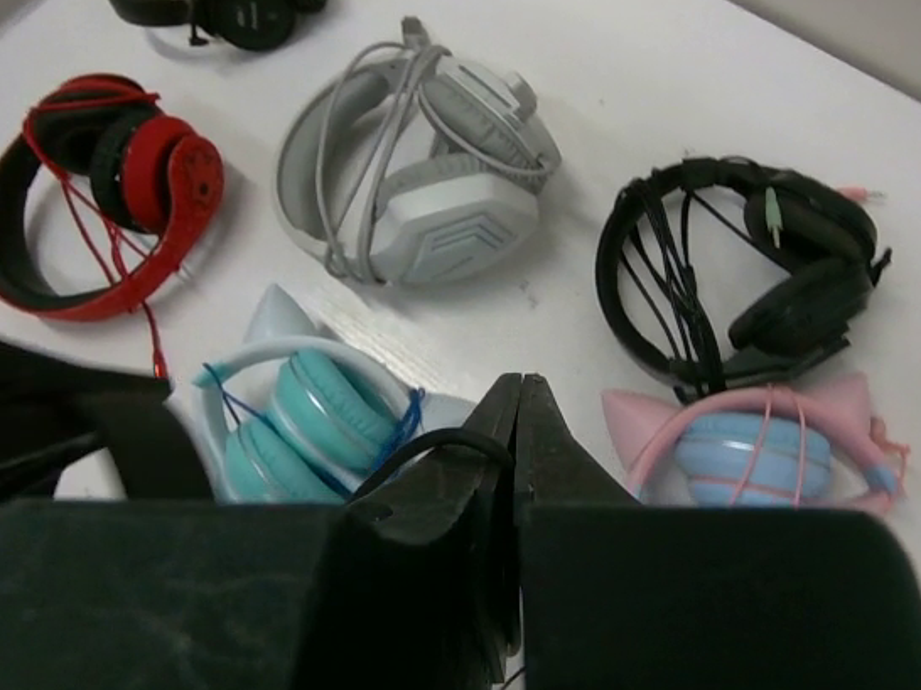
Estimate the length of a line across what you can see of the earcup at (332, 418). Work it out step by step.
Real size ≈ 7.6 cm
Opposite edges: (276, 381), (380, 450)
Apparent size = √((380 - 276)² + (450 - 381)²) = 125 px
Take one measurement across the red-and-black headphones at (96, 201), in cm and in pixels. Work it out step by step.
Real size ≈ 17.2 cm
Opposite edges: (24, 310), (158, 109)
Apparent size = √((158 - 24)² + (310 - 109)²) = 242 px
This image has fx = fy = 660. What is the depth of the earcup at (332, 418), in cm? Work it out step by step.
Depth = focal length × real size / apparent size = 660 × 7.6 / 125 = 40.1 cm
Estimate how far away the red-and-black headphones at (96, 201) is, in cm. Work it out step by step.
Depth = focal length × real size / apparent size = 660 × 17.2 / 242 = 46.9 cm
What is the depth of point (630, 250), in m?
0.489
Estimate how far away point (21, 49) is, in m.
0.590
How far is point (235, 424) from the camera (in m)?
0.442
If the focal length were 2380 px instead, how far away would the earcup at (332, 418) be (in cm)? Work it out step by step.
Depth = focal length × real size / apparent size = 2380 × 7.6 / 125 = 144.7 cm
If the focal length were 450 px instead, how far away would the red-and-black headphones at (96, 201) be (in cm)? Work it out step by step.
Depth = focal length × real size / apparent size = 450 × 17.2 / 242 = 32.0 cm
